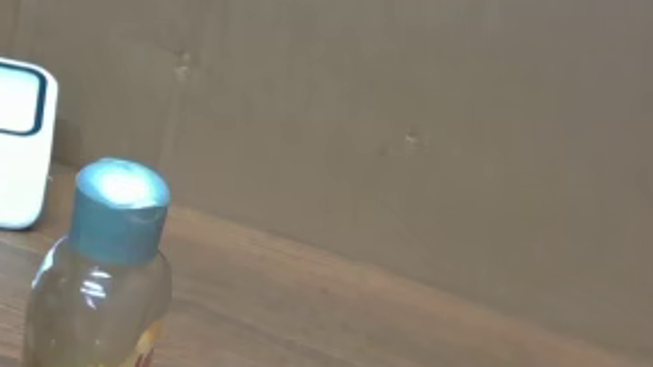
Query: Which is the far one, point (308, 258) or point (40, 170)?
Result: point (308, 258)
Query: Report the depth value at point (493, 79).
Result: 0.592 meters
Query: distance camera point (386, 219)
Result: 0.632 meters
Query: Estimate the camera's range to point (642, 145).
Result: 0.599 meters
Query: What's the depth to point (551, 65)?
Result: 0.586 meters
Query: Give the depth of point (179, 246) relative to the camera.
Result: 0.563 meters
